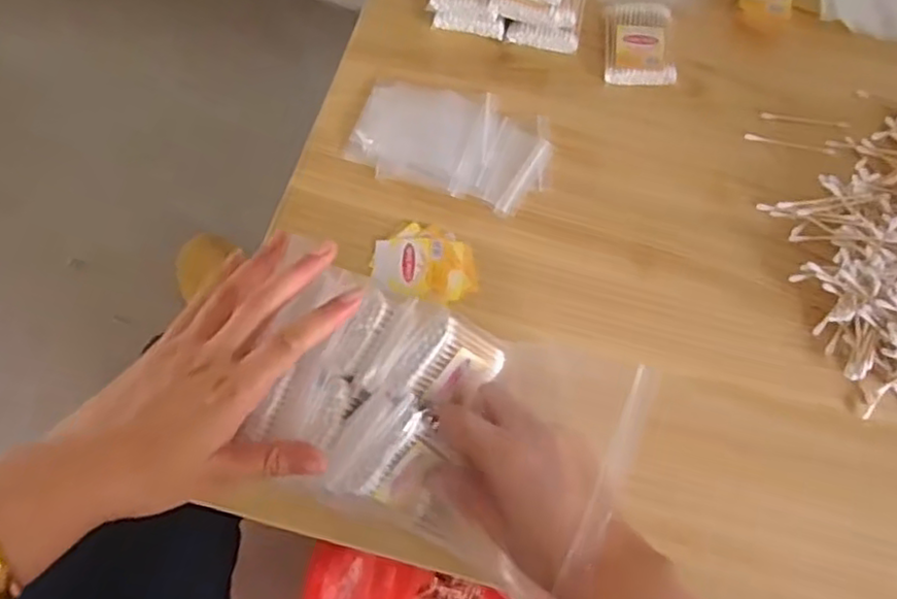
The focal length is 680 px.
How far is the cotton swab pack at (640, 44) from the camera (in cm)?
56.4
